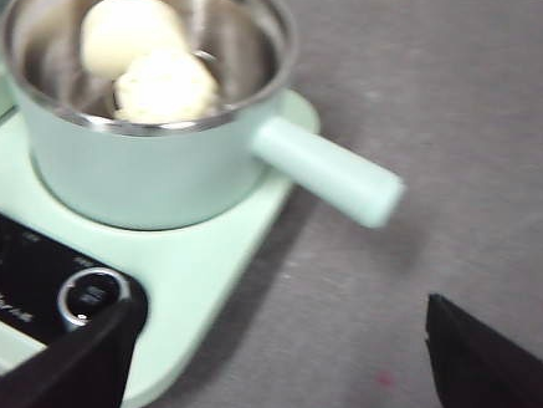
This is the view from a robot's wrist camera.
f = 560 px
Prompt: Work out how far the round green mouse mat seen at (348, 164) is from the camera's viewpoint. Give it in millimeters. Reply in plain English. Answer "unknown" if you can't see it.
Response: unknown

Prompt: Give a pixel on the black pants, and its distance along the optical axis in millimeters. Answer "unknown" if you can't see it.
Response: unknown

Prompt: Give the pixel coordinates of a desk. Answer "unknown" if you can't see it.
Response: (495, 134)

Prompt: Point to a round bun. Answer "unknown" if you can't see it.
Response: (167, 85)

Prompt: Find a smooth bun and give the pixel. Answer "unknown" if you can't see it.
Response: (128, 26)

